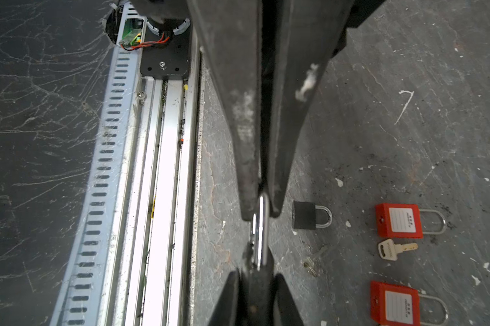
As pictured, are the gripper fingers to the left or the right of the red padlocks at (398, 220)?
left

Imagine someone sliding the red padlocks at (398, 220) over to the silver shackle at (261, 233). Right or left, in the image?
left

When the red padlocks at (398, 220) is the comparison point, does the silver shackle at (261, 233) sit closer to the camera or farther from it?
closer

